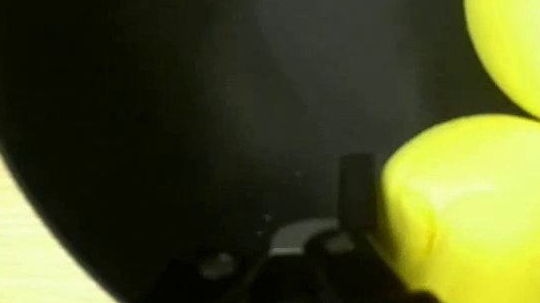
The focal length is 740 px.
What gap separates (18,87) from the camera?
173mm

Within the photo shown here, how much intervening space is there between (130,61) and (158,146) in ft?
0.073

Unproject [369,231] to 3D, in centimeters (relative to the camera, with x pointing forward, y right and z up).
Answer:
(13.2, 1.8, -1.4)

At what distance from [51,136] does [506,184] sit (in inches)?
4.08

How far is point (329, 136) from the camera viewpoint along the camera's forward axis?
0.210 metres

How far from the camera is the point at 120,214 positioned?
18.4 cm

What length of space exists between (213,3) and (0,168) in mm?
106

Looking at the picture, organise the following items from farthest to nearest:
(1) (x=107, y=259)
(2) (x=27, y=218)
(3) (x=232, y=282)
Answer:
(2) (x=27, y=218) > (1) (x=107, y=259) > (3) (x=232, y=282)

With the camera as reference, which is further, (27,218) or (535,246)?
(27,218)

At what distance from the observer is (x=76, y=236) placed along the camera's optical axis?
6.92 inches

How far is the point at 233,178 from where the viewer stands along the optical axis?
0.204m

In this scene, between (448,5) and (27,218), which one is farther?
(27,218)

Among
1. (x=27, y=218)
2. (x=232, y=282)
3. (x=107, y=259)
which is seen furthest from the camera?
(x=27, y=218)

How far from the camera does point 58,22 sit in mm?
180

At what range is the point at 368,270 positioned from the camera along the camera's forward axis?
109mm

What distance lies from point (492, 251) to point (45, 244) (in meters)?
0.179

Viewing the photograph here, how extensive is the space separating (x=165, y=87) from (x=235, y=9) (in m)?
0.029

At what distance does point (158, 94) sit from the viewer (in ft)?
0.645

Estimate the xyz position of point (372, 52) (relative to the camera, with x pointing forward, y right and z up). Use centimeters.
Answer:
(20.1, 2.8, 2.7)

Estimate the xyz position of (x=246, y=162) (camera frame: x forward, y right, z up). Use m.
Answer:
(0.206, -0.006, -0.003)

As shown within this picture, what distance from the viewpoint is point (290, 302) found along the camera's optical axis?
11.3 cm

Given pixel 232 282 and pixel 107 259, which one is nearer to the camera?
pixel 232 282

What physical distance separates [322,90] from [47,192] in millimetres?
77
